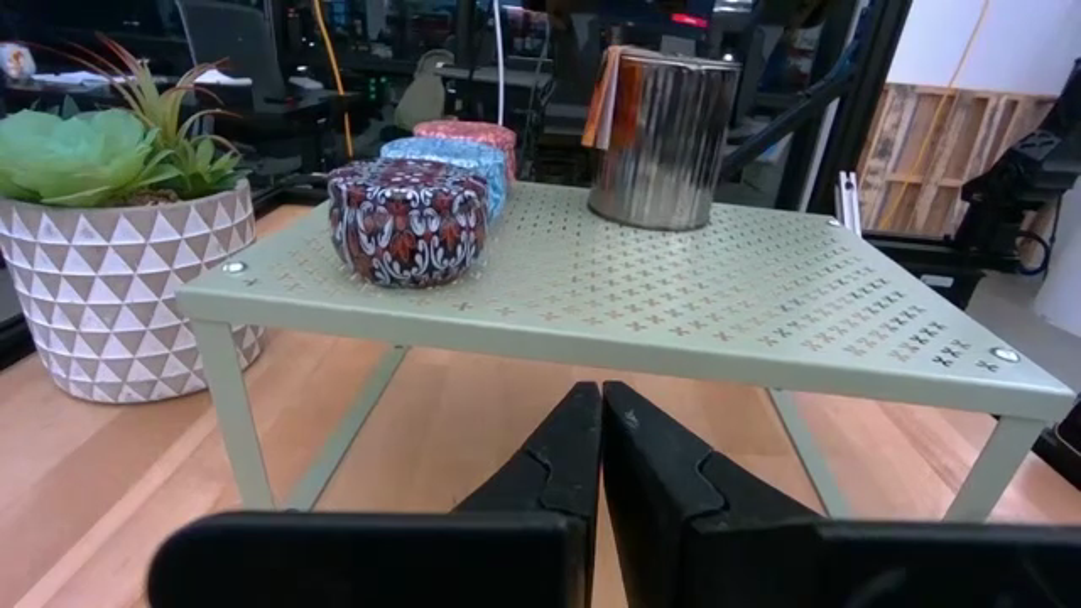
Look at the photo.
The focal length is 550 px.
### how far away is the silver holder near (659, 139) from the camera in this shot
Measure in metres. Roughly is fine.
0.28

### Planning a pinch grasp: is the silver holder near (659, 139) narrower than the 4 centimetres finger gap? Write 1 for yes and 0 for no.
0

